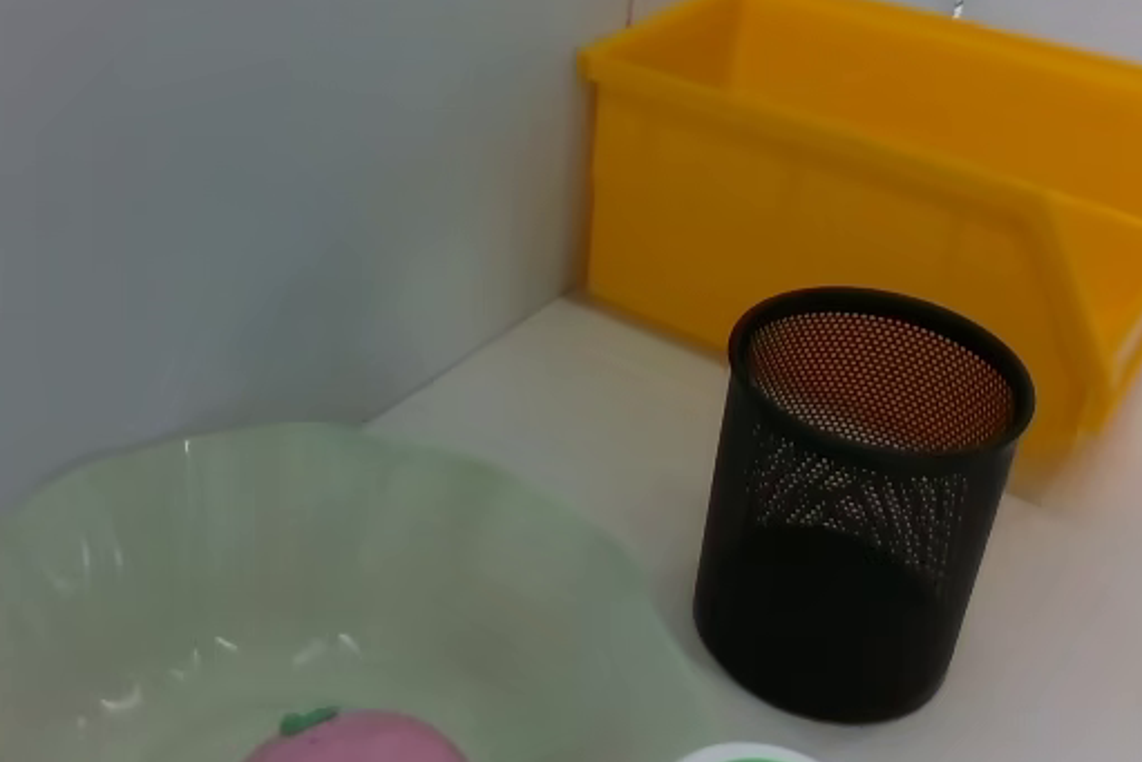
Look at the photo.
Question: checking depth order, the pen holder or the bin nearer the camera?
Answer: the pen holder

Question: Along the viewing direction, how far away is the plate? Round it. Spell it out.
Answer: forty-one centimetres

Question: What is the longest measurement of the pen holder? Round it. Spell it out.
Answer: thirteen centimetres

